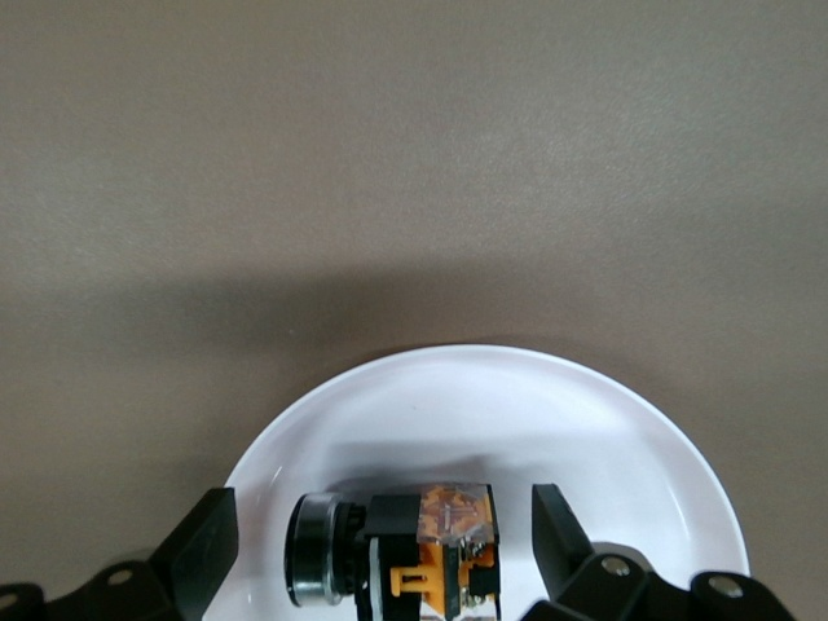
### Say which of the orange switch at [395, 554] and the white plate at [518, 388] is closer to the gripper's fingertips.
The orange switch

